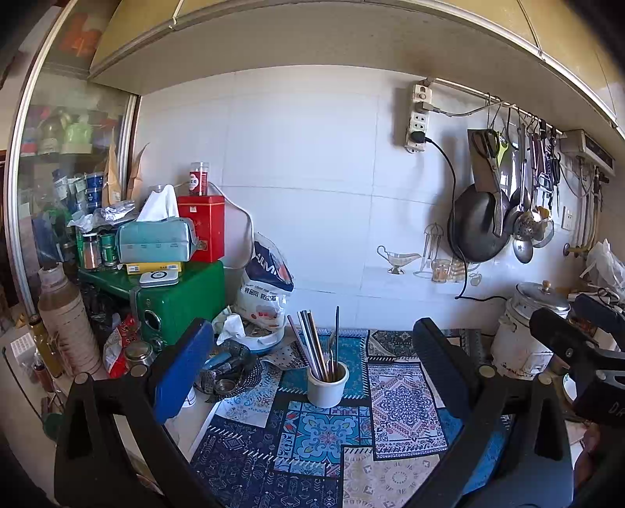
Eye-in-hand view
From where this photo was taken, how far away is the white ceramic utensil cup located at x=326, y=385?
A. 444 millimeters B. 956 millimeters
Answer:
A
From where this photo was taken, how far away is the patterned mat located at x=402, y=406?
A. 723 millimeters B. 1117 millimeters C. 468 millimeters
Answer:
C
From where this photo was taken, how far away is pixel x=155, y=86?
A. 852 millimeters B. 565 millimeters C. 1286 millimeters D. 375 millimeters
Answer:
B
From where this photo was taken, how far away is pixel x=259, y=438?
A. 206 millimeters B. 63 millimeters C. 114 millimeters D. 371 millimeters
Answer:
D
From where this photo was taken, how far away is pixel x=174, y=265?
A. 115 millimeters B. 249 millimeters C. 54 millimeters D. 536 millimeters
Answer:
D
From where this photo was taken, how far away is pixel x=194, y=248?
A. 564 millimeters B. 837 millimeters
Answer:
A
How far does the camera sit from pixel x=391, y=84?
A. 532 millimeters B. 1020 millimeters
Answer:
A
